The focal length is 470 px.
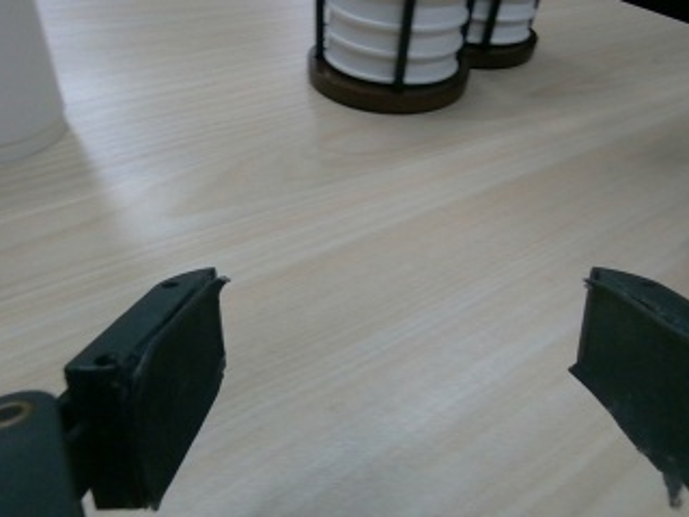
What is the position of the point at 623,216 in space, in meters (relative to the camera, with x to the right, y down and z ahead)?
(0.136, -0.020, 0.221)

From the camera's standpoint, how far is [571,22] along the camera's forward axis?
41.9 centimetres

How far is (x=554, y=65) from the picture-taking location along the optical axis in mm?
346

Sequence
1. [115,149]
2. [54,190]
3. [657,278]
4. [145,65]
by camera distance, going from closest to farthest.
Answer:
[657,278] → [54,190] → [115,149] → [145,65]

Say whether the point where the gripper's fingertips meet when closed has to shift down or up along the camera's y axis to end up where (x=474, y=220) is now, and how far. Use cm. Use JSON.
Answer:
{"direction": "up", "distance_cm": 2.5}

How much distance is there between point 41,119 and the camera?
0.764 ft

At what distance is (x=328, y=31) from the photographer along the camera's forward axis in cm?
28.1

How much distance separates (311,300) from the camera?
0.578ft

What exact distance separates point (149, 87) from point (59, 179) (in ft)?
0.325

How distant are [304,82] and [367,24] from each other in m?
0.064

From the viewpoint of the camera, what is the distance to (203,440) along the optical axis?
0.137m

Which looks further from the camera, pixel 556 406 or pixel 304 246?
pixel 304 246

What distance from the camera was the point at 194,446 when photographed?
13.6 cm

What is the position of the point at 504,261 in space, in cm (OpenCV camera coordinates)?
(6.8, 0.1, 19.5)

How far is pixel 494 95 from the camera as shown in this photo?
0.305m

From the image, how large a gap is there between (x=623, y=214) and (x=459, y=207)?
0.081 meters

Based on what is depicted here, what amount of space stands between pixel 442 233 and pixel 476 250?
0.017m

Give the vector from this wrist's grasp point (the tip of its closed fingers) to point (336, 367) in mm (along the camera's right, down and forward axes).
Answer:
(-17, 29, 43)

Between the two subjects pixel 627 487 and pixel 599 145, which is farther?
pixel 599 145

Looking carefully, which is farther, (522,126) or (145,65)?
(145,65)

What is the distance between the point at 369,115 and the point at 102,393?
243 millimetres

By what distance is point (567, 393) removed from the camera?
0.152 metres

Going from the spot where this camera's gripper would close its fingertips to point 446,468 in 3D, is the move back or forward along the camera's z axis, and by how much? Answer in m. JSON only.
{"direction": "forward", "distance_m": 0.020}

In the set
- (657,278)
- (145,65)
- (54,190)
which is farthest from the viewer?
(145,65)

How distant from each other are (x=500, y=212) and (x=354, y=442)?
0.433 feet

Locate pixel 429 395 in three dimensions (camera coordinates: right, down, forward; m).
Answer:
(0.028, 0.044, 0.150)

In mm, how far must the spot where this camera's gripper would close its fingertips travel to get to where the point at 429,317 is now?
64
